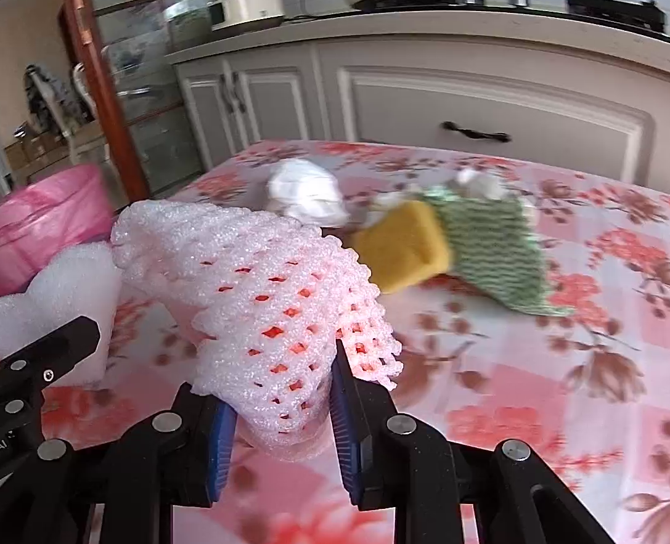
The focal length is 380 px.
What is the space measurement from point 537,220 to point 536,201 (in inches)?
1.72

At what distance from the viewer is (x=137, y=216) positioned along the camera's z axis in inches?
4.68

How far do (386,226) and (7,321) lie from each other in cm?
22.9

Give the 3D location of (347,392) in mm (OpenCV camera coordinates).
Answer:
(4, 30, 91)

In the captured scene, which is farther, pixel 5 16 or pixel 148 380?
pixel 5 16

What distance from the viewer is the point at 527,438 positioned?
0.178 m

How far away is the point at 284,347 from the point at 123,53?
156.0 cm

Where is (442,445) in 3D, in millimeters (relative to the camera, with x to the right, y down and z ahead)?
(23, 36, 71)

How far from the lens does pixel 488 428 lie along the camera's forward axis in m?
0.189

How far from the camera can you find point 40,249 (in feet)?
1.142

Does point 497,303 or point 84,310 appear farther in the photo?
point 497,303

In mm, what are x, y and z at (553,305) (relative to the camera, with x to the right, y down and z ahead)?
(166, 26, 252)

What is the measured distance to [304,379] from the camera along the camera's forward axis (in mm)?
101

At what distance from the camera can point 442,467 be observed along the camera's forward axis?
2.56 inches

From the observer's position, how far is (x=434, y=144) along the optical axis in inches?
25.95

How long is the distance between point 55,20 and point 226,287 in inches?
238.79

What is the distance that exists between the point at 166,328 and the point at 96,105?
4.269ft

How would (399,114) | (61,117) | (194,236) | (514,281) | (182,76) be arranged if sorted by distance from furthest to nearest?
(61,117) → (182,76) → (399,114) → (514,281) → (194,236)

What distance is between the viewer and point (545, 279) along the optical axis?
0.674ft

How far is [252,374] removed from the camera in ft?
0.310

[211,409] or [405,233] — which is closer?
[211,409]

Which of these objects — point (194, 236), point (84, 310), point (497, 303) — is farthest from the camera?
point (497, 303)

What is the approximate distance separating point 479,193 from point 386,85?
45.0 centimetres
